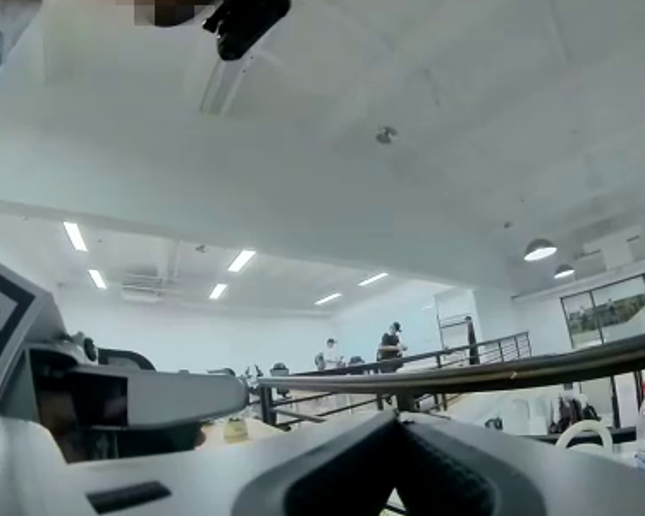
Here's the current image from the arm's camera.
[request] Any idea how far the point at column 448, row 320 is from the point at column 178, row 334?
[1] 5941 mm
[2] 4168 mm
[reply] 1
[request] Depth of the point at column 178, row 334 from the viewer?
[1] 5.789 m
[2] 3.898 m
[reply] 1
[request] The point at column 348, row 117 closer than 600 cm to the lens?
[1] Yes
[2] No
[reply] 1
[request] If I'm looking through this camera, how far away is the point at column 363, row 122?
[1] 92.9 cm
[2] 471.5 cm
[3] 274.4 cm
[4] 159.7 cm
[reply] 3
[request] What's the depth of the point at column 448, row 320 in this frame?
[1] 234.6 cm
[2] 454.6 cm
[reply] 2
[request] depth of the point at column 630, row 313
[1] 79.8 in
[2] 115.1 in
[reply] 2
